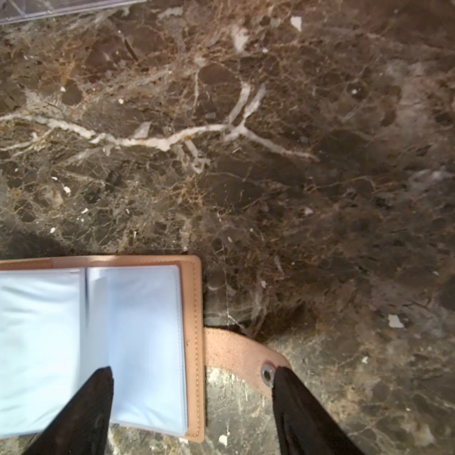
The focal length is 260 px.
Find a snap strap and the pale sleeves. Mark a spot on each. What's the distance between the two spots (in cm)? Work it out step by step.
Snap strap: at (239, 355), depth ≈ 14.6 cm
Pale sleeves: at (27, 334), depth ≈ 15.4 cm
Offset across the image ≈ 12.7 cm
Depth offset = 15.4 - 14.6 = 0.8 cm
Total distance = sqrt(offset across the image^2 + depth offset^2) = sqrt(12.7^2 + 0.8^2) = 12.7 cm
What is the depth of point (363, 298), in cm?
13.4
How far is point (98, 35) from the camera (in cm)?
16.9
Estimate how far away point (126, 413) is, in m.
0.15
